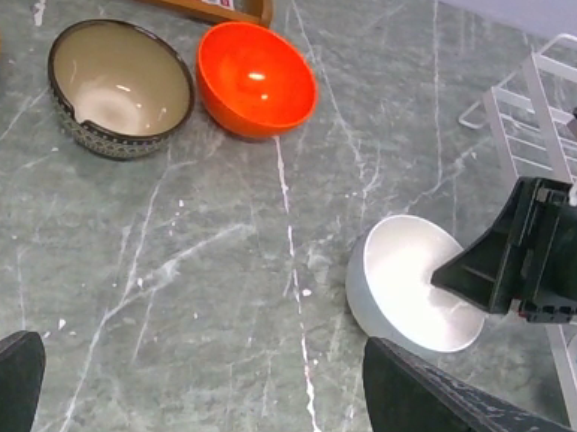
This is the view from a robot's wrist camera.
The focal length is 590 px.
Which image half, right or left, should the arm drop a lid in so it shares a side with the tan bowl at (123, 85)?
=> left
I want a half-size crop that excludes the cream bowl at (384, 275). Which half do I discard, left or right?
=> right
